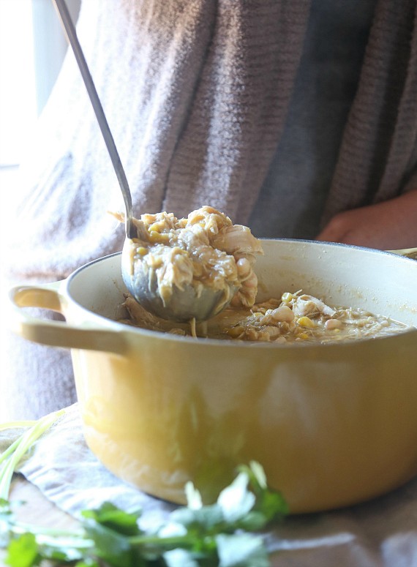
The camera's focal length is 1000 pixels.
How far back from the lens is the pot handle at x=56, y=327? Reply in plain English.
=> Estimated at 66.6 centimetres.
